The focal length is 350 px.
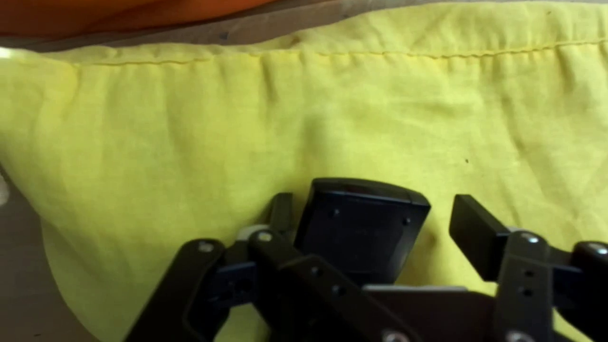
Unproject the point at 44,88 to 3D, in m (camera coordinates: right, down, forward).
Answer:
(-0.101, -0.032, 0.134)

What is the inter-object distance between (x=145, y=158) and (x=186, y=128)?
2.0 centimetres

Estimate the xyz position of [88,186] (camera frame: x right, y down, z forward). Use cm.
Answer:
(-8.5, 0.6, 13.6)

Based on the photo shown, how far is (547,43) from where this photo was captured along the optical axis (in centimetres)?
19.9

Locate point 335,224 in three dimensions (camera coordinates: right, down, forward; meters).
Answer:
(0.012, 0.022, 0.147)

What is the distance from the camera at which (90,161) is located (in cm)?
13.7

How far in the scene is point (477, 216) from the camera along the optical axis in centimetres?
13.9

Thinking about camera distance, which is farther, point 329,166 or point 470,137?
point 470,137

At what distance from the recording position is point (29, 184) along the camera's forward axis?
0.434 feet

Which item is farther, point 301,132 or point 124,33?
point 124,33

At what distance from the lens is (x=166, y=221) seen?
0.471 feet

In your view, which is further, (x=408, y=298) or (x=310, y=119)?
(x=310, y=119)

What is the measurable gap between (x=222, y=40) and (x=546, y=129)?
0.627ft

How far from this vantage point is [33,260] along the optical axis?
10.59 inches

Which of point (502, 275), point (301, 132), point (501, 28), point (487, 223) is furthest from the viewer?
point (501, 28)

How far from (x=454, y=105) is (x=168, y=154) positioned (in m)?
0.15

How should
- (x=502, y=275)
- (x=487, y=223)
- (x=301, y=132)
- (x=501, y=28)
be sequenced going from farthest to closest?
(x=501, y=28)
(x=301, y=132)
(x=487, y=223)
(x=502, y=275)

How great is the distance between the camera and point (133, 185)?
0.14m

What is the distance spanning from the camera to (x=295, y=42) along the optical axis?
17.2cm

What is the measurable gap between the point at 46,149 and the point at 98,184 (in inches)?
0.86

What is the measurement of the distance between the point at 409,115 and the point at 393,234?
0.07 meters

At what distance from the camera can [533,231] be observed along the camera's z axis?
0.610ft

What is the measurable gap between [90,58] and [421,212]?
6.06 inches
